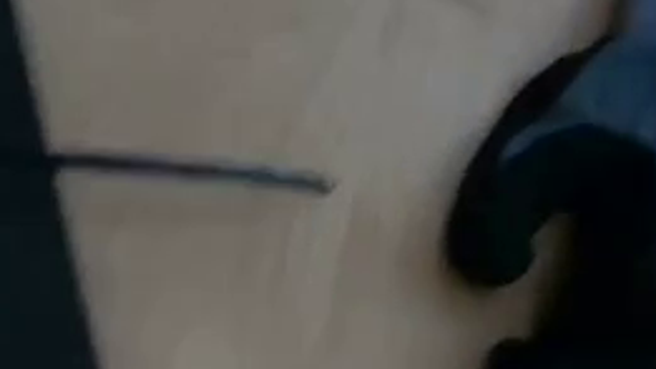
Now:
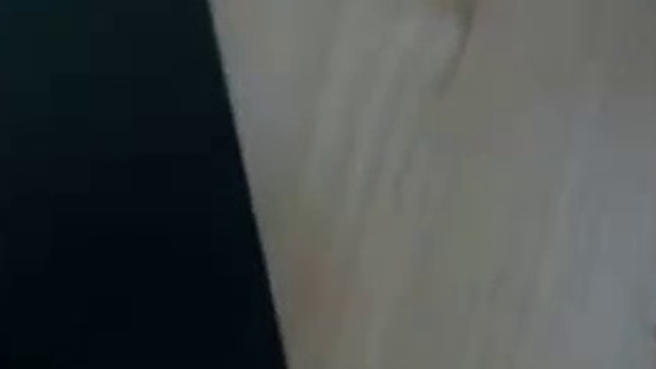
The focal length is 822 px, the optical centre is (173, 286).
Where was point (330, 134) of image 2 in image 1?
out of view
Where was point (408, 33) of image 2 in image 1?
out of view
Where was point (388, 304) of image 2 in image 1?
out of view
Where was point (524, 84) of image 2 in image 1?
out of view
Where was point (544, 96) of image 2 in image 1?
out of view
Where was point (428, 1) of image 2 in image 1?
out of view
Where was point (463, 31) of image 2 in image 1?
out of view
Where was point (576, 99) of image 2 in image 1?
out of view
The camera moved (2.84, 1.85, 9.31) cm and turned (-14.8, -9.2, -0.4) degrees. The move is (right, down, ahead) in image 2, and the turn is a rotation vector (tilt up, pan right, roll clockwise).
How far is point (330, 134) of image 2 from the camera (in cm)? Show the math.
Same point in image 1: out of view, so can't triangulate
Estimated depth: about 13.9 cm
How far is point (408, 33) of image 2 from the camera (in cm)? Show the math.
Same point in image 1: out of view, so can't triangulate
Estimated depth: about 13.9 cm
